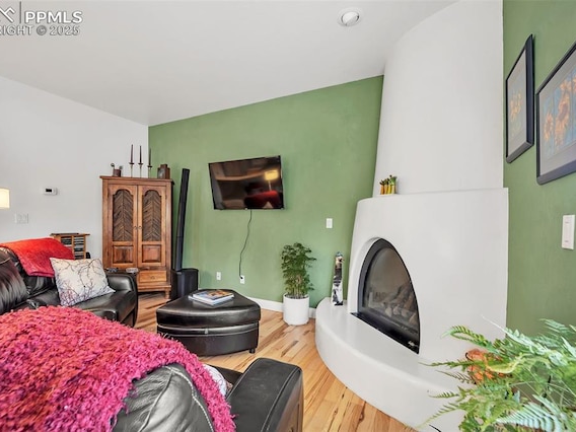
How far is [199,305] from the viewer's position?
7.26ft

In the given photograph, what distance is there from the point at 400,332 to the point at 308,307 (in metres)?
1.23

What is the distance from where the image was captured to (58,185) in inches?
140

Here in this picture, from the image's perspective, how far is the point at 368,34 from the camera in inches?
90.8

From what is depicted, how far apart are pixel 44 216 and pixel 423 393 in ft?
14.1

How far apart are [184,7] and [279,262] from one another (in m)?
2.57

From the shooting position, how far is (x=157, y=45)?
2.42m

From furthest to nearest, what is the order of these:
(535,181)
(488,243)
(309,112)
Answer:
(309,112) > (488,243) > (535,181)

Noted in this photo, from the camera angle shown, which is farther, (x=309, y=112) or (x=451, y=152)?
(x=309, y=112)

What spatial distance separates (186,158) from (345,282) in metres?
2.84

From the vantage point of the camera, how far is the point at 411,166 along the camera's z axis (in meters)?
2.14

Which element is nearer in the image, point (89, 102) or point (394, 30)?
point (394, 30)

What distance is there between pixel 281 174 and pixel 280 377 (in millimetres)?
2475

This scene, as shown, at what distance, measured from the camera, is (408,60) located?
2248 mm

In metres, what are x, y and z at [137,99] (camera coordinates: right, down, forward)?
(-1.90, -1.46, 3.52)

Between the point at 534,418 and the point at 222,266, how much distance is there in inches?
143

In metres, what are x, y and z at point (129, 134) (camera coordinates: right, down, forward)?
(-2.42, -1.24, 4.26)

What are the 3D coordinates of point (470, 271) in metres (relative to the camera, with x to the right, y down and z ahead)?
(1.02, 0.31, 1.63)

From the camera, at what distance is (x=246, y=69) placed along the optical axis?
2.81 m

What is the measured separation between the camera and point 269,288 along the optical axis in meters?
3.50

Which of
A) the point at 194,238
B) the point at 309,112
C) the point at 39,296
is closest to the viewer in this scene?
the point at 39,296

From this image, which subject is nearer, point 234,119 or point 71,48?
point 71,48

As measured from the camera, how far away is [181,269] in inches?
150
